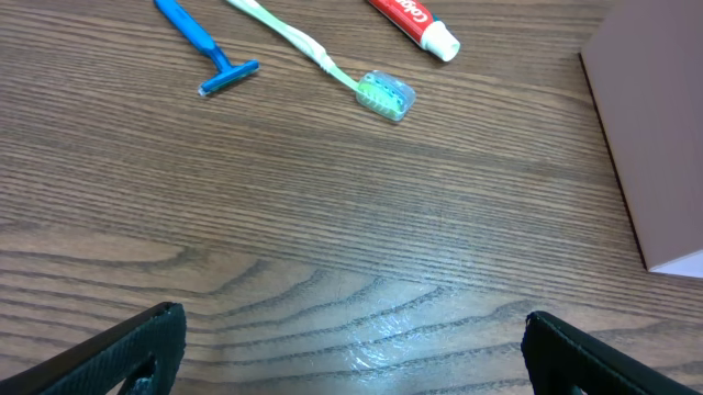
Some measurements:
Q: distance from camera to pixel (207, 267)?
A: Roughly 181 mm from the viewpoint.
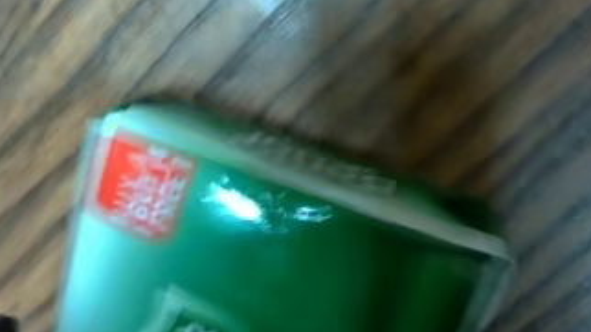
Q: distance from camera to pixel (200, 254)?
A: Roughly 73 mm from the viewpoint.
